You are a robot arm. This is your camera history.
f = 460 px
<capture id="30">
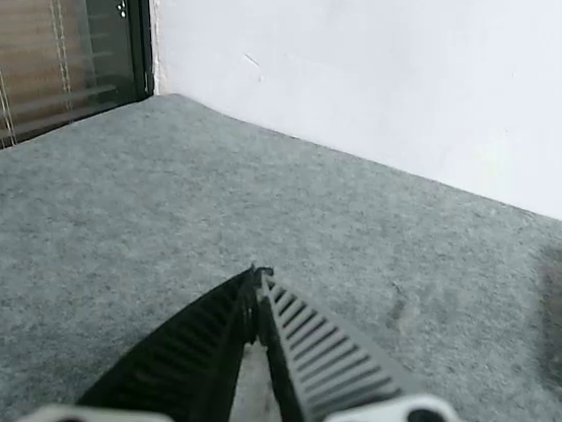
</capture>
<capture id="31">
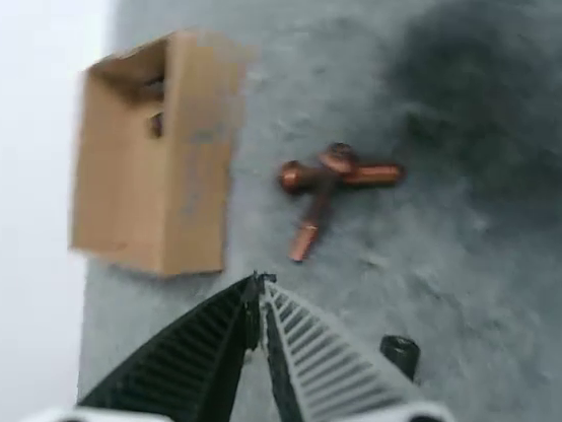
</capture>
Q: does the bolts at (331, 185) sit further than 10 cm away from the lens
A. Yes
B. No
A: A.
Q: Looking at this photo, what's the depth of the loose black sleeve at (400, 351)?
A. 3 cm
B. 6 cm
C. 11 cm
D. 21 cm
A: D.
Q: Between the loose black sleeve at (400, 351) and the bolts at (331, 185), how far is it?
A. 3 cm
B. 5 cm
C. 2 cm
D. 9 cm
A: D.
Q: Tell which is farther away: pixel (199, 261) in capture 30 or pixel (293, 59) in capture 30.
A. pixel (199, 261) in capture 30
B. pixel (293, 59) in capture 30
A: B.
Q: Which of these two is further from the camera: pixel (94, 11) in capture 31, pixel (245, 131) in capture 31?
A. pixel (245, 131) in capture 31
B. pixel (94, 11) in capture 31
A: B.
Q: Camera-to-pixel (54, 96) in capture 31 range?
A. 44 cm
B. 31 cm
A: A.
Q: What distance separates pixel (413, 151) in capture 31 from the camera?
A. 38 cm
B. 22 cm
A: B.
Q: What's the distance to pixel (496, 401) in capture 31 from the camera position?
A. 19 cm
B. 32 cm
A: A.
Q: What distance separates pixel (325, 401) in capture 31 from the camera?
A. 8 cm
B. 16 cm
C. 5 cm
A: A.
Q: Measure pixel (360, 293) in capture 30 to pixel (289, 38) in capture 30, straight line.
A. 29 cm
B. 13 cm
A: A.
